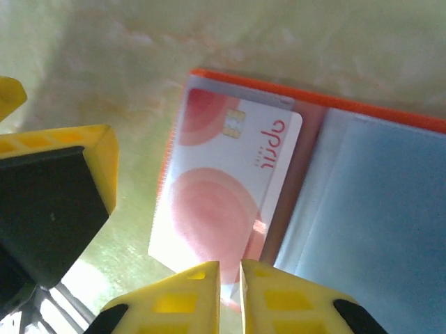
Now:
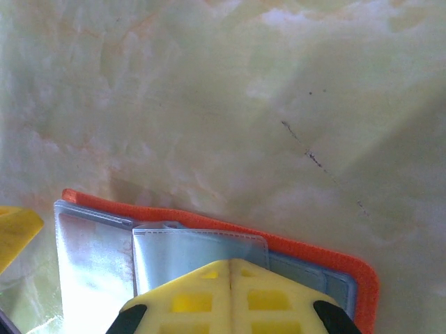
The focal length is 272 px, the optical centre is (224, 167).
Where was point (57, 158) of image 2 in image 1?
[146, 53]
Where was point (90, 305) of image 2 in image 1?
[173, 208]
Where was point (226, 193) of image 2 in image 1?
[396, 81]
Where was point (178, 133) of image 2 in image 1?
[343, 17]
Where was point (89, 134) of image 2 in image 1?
[204, 22]
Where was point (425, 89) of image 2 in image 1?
out of view
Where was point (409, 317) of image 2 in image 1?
out of view
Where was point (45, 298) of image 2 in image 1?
hidden
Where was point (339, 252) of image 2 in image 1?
out of view
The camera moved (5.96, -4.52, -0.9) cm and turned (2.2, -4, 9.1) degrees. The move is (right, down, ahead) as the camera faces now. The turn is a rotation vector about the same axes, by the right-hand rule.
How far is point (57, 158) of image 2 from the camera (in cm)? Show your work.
Match in image 1: (146, 53)
Lens distortion: small
With the camera's turn undone = (146, 53) rotated by (-2.2, 4, -9.1) degrees = (152, 79)
Disparity in x = 152 - 57 = 95 px
Pixels from centre = 152 - 224 = -72 px
Depth = (focal length · move right - pixels from centre · move ahead) / disparity = (272 · 5.96 - (-72) · (-0.9)) / 95 = (1621.12 - 64.8) / 95 = 1556.32 / 95 = 16.4 cm
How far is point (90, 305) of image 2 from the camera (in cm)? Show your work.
Match in image 1: (173, 208)
Lens distortion: small
With the camera's turn undone = (173, 208) rotated by (-2.2, 4, -9.1) degrees = (200, 224)
Disparity in x = 200 - 90 = 110 px
Pixels from centre = 200 - 224 = -24 px
Depth = (focal length · move right - pixels from centre · move ahead) / disparity = (272 · 5.96 - (-24) · (-0.9)) / 110 = (1621.12 - 21.6) / 110 = 1599.52 / 110 = 14.5 cm
